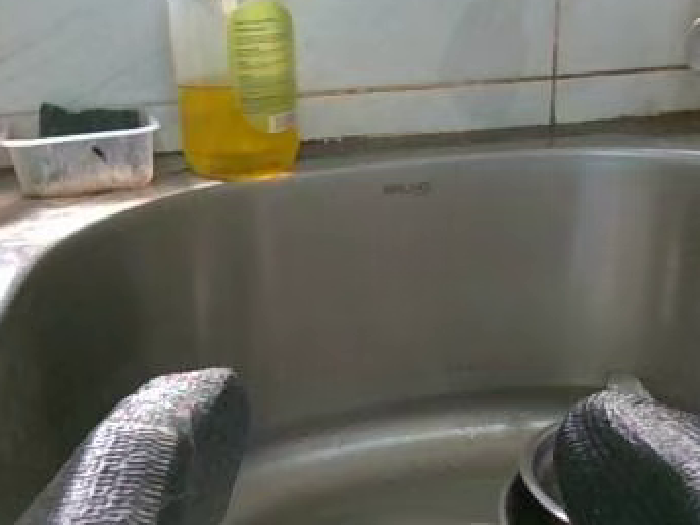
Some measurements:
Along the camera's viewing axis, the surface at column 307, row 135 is 54.8 centimeters out.
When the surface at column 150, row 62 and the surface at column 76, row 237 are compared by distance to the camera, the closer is the surface at column 76, row 237.
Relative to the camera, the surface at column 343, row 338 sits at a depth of 52.0 centimeters.
